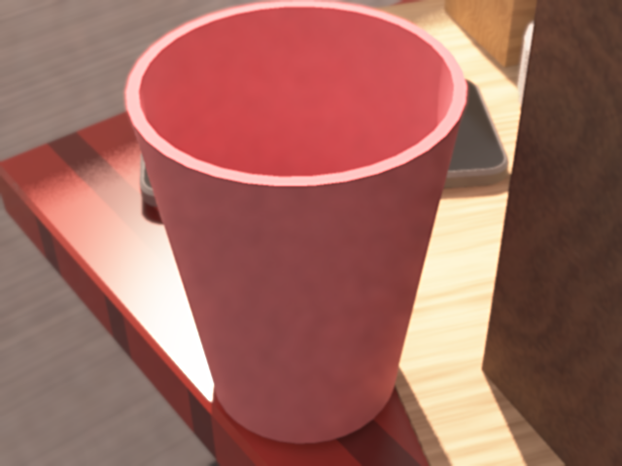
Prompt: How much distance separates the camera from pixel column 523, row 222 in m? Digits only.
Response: 0.261

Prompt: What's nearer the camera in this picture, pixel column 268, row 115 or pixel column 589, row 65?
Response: pixel column 589, row 65

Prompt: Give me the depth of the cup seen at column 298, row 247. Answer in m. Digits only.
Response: 0.225

